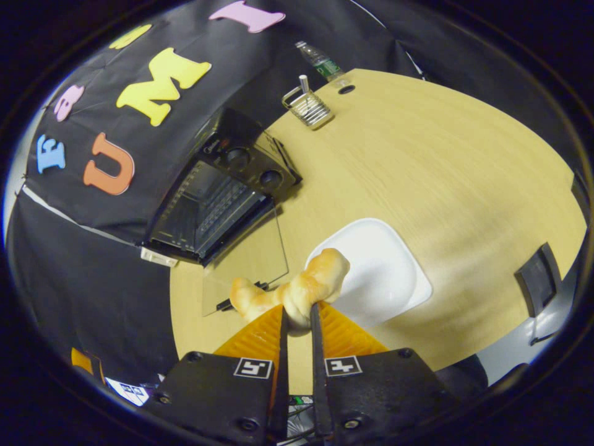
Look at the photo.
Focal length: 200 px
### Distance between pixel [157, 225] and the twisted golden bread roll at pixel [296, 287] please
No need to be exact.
around 0.35 meters

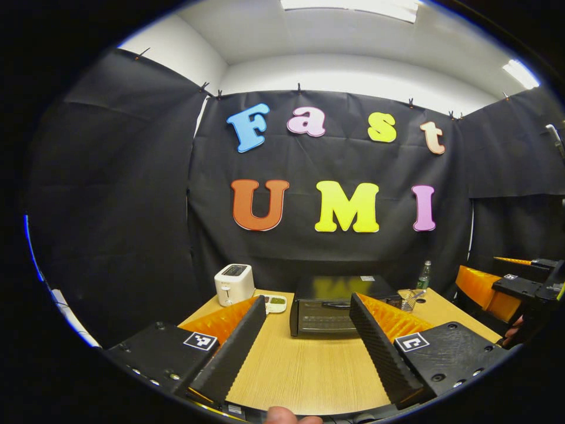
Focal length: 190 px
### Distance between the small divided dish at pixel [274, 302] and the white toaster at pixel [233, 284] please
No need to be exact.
around 0.19 meters

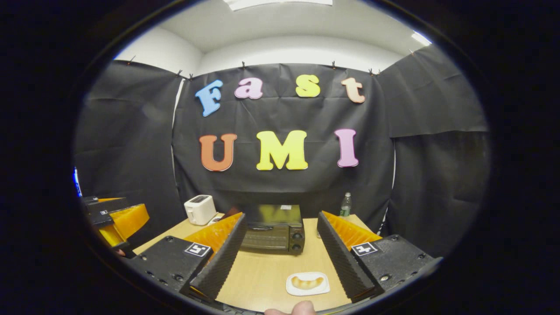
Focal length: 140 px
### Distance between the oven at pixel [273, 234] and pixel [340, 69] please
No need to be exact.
around 1.58 meters

